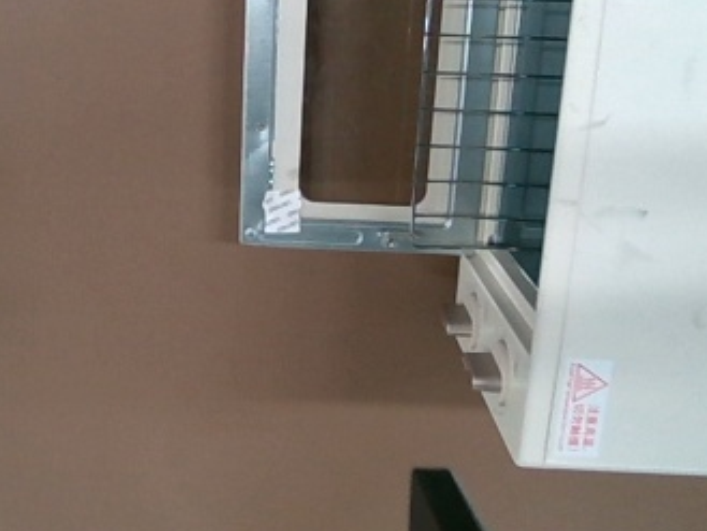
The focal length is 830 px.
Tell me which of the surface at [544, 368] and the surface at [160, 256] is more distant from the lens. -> surface at [160, 256]
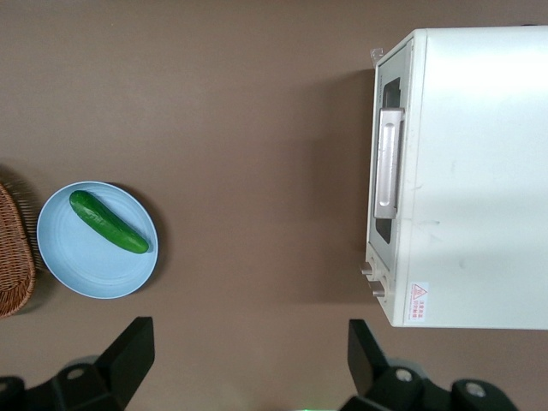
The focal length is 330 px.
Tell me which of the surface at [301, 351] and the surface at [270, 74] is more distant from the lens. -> surface at [301, 351]
